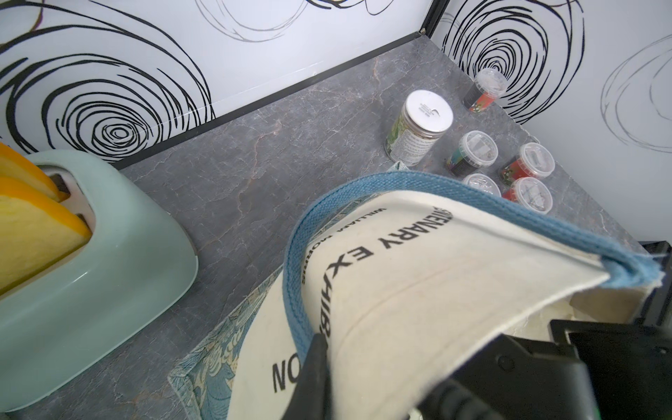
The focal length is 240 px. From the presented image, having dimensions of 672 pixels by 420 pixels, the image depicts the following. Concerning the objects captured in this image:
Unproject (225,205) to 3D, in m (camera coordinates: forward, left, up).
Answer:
(0.372, 0.171, 0.010)

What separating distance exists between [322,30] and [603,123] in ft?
2.02

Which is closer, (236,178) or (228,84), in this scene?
(236,178)

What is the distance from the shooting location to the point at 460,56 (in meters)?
0.65

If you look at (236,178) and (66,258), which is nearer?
(66,258)

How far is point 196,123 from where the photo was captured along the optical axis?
432mm

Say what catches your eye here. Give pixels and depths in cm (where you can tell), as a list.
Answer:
- blue strap (298,254)
- toaster (91,254): 17.5 cm

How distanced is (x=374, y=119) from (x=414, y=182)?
0.36m

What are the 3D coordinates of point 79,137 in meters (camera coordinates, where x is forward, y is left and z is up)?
(0.335, 0.361, 0.101)

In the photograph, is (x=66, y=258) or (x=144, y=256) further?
(x=144, y=256)

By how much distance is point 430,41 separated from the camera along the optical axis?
0.63 m

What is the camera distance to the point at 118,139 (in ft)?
1.21

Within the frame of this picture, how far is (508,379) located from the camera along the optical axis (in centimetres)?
10.1

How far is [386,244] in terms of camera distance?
4.59 inches

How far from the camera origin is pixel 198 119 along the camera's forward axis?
43.1cm

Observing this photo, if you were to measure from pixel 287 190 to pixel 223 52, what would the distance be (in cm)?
22.9

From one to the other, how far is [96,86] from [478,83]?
660 millimetres

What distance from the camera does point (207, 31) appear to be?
0.34m
